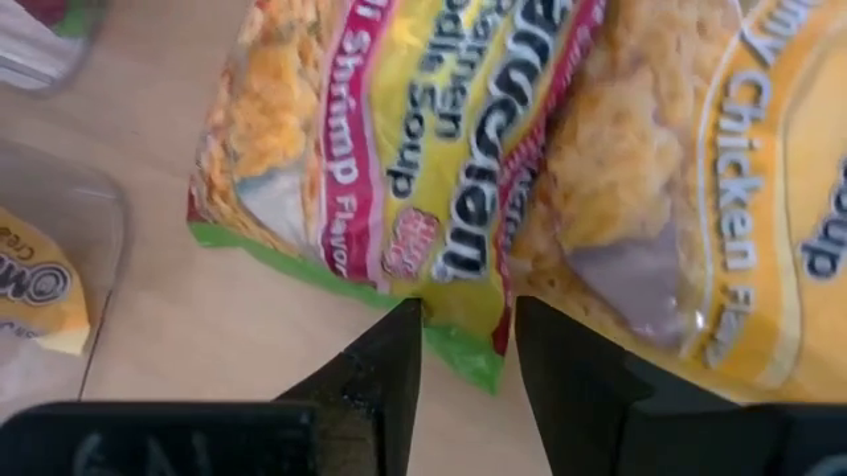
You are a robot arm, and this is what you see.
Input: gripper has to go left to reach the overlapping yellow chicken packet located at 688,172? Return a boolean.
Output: false
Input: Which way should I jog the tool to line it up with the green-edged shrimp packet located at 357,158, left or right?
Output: Confirmed: left.
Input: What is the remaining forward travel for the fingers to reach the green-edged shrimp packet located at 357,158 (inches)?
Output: About 0.4 in.
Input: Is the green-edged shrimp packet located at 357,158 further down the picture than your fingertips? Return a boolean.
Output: False.
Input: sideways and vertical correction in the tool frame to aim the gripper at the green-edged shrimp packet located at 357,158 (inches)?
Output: Move the gripper 1.1 in to the left and 1.5 in up.
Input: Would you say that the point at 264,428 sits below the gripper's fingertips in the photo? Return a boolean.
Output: True.
